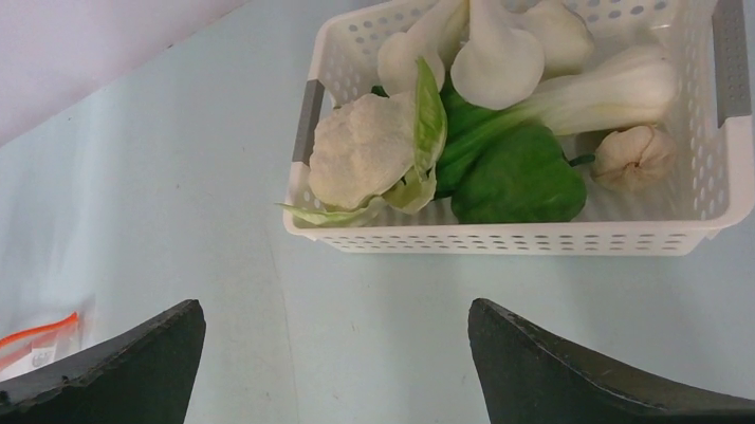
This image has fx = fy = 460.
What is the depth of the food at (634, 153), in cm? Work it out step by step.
True size ≈ 4.2 cm
Opposite edges: (634, 128), (634, 191)
Size in the image = 191 - 128 = 63 px
Distance from the camera = focal length * true size / size in the image = 460 * 4.2 / 63 = 30.7 cm
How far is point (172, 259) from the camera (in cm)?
53.4
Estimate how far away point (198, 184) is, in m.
0.552
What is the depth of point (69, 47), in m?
0.641
